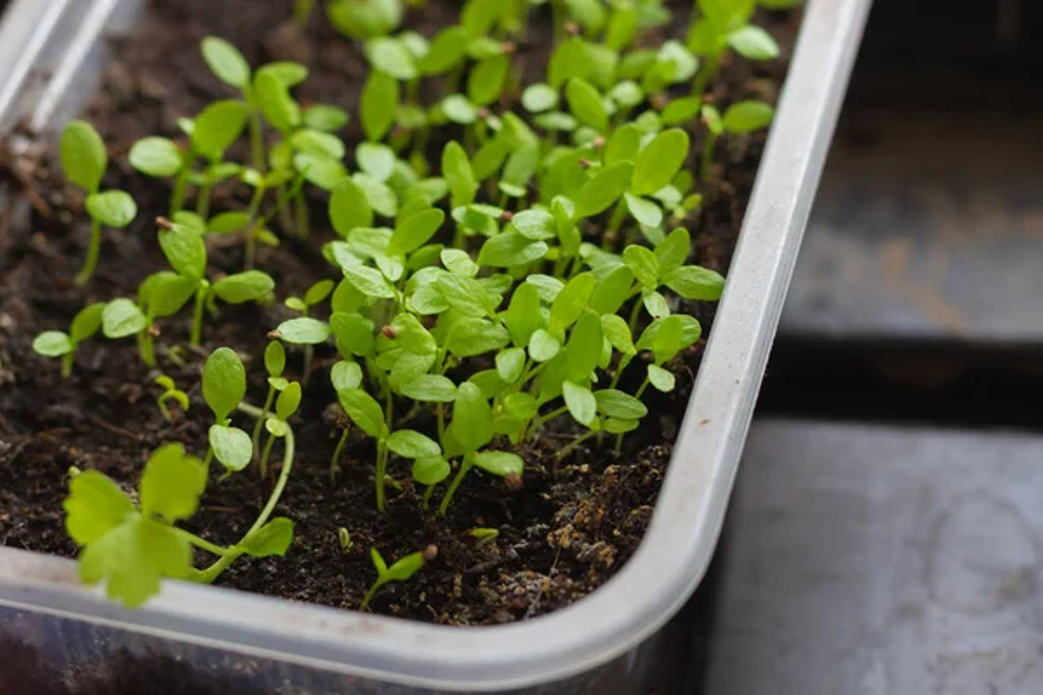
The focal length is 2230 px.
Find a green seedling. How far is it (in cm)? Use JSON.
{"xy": [153, 529], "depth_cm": 28.2}
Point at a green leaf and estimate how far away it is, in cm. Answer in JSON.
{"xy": [136, 560], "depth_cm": 28.2}
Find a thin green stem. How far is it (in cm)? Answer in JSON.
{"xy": [265, 511], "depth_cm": 32.0}
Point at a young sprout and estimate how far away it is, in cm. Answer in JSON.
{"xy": [89, 179], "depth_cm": 35.6}
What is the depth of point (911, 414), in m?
0.407
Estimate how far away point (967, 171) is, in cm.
45.2
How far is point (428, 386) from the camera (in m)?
0.310
